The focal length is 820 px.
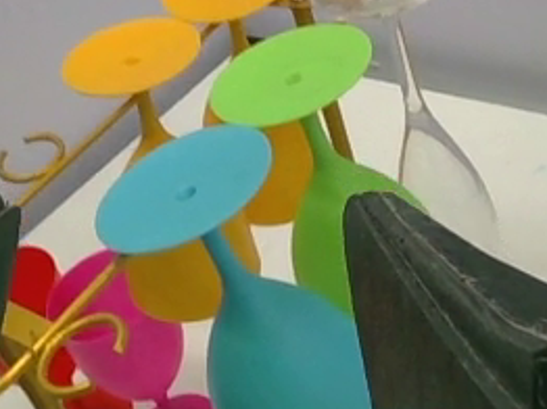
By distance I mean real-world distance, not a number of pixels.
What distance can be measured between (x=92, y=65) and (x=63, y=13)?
492 millimetres

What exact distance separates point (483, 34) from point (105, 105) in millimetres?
432

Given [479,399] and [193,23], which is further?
[193,23]

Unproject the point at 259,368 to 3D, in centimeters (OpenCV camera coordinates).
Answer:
(-0.6, 6.6, 34.4)

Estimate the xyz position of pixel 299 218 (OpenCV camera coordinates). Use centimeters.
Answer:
(1.2, 0.6, 40.5)

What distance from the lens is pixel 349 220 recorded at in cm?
14.9

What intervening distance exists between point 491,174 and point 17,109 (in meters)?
0.489

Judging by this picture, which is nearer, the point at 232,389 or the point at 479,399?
the point at 479,399

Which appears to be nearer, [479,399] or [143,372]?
[479,399]

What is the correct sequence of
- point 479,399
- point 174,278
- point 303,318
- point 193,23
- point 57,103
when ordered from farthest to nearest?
point 57,103, point 174,278, point 193,23, point 303,318, point 479,399

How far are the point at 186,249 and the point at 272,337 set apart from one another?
13.1cm

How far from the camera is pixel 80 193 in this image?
3.039 feet

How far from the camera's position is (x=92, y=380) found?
56.7cm

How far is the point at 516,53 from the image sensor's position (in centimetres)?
85.3

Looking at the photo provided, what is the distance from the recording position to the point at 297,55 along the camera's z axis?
0.370m

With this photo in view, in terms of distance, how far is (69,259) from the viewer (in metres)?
0.845

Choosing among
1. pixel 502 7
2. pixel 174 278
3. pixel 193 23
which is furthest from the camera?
pixel 502 7

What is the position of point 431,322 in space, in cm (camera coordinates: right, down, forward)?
(1.8, 1.4, 10.2)

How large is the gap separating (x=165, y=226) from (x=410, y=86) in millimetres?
185

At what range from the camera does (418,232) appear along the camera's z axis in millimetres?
118

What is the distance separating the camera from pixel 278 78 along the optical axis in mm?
361

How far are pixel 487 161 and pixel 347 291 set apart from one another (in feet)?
1.463

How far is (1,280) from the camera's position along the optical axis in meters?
0.138
